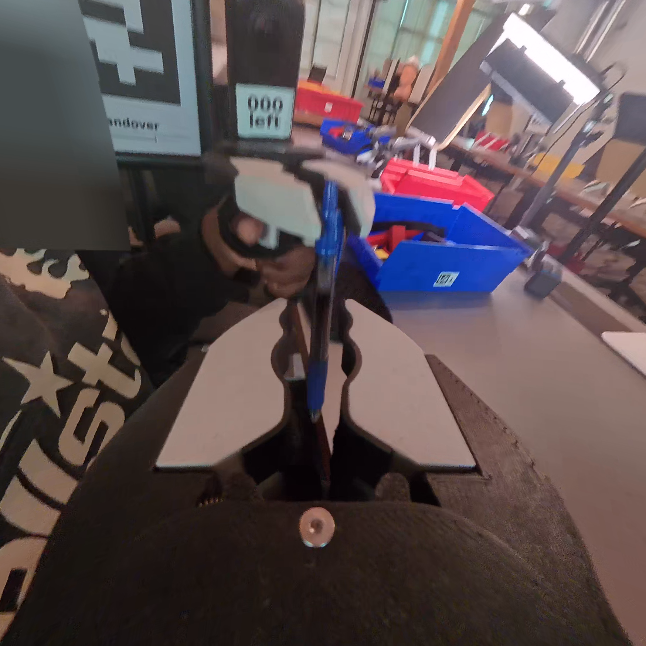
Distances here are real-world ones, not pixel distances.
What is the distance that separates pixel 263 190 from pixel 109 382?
0.828 ft

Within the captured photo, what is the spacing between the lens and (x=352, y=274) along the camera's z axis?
1.682 feet

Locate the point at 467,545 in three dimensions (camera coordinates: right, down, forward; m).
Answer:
(0.023, 0.036, 0.049)

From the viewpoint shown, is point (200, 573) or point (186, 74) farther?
point (186, 74)

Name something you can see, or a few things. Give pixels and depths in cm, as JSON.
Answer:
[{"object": "pen", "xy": [317, 381], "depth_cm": 14.8}, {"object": "blue bin", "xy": [442, 259], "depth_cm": 49.7}, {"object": "table", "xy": [519, 389], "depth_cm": 41.6}]

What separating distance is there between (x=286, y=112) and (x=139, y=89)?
1.175 feet

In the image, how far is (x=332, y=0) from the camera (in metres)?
4.972

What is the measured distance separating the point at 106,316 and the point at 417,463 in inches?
13.05

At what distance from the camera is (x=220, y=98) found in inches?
26.51

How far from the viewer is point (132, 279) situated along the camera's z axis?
32.3cm

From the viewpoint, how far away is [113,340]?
0.950ft

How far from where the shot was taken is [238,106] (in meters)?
0.198

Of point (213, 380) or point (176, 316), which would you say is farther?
point (176, 316)

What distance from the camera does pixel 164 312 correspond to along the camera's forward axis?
33.7cm

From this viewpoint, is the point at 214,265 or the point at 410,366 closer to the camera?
the point at 410,366

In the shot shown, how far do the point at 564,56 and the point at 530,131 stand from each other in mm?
3452

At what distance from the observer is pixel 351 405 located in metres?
0.077

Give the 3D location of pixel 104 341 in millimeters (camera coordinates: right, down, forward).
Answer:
(-209, 18, 280)
